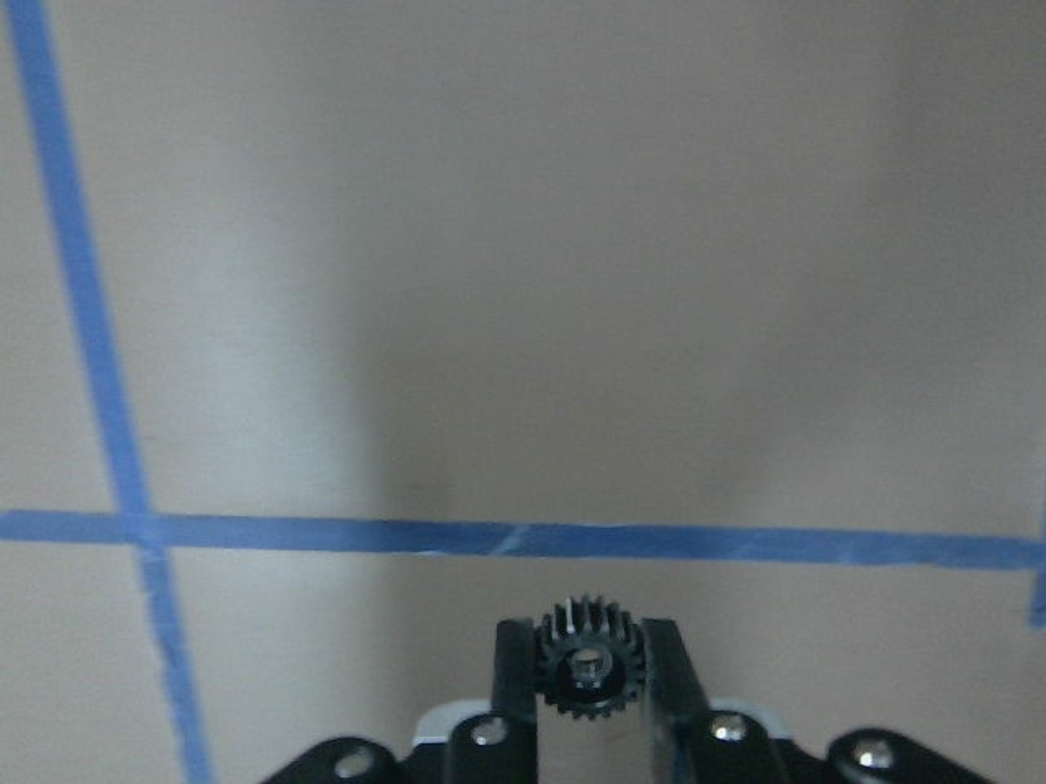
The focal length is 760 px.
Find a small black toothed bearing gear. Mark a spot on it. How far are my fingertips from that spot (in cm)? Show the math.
Where the fingertips would meet: pixel (586, 666), depth ≈ 16.0 cm
Small black toothed bearing gear: pixel (590, 641), depth ≈ 14.4 cm
Ahead = object depth − fingertip depth = 14.4 − 16.0 = -1.6 cm
Right of the fingertips ≈ 0.0 cm
Down from the fingertips ≈ -1.1 cm
Distance = √(ahead² + right² + down²) = √((-1.6)² + 0.0² + (-1.1)²) = 1.9 cm
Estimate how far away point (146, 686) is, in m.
0.23
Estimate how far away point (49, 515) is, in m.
0.22
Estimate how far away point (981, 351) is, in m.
0.18
